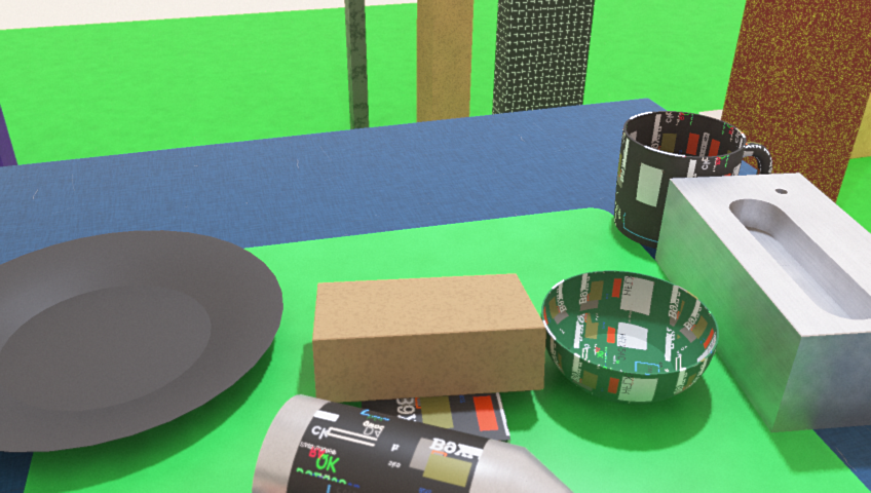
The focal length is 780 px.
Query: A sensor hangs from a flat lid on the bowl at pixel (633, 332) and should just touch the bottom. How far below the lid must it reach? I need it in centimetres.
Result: 3.4 centimeters
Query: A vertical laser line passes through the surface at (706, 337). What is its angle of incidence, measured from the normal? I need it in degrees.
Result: 76 deg
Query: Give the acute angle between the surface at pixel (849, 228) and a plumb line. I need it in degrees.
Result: 90 deg
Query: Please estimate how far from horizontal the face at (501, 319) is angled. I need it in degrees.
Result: 12 deg
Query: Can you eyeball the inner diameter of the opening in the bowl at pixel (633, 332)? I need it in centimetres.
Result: 9.2 centimeters
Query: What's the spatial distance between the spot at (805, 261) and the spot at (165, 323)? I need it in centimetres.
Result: 38.0 centimeters
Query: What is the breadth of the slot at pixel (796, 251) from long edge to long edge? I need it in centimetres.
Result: 3.3 centimeters
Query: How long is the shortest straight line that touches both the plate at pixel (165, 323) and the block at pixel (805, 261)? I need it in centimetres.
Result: 25.1 centimeters
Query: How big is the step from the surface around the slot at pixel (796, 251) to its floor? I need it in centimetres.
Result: 2.0 centimeters
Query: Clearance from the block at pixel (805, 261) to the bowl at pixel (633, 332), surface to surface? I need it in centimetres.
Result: 1.5 centimeters
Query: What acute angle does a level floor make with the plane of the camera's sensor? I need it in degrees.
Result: 59 deg
